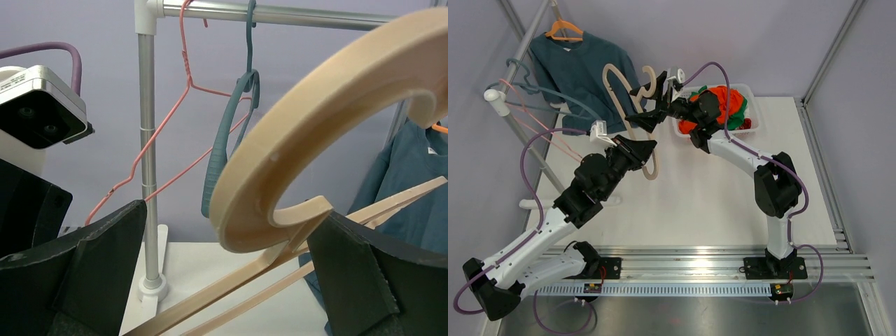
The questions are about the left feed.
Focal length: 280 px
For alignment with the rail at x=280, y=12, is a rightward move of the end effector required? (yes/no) yes
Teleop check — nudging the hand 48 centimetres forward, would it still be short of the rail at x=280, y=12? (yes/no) no
